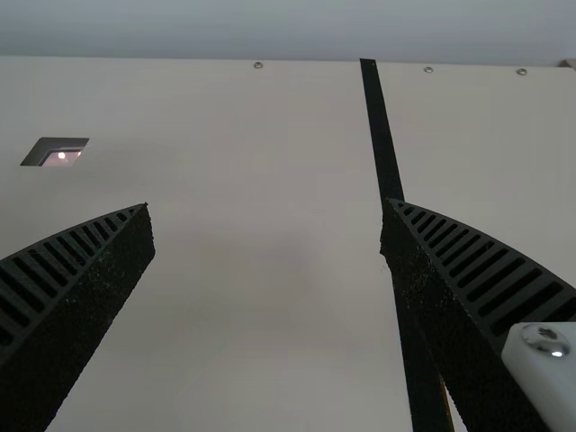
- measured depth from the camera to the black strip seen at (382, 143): 16.9 inches
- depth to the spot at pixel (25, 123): 17.6 inches
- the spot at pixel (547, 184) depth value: 15.5 inches
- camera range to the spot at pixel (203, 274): 12.5 inches
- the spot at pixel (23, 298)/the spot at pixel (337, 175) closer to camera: the spot at pixel (23, 298)
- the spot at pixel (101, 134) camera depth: 17.2 inches
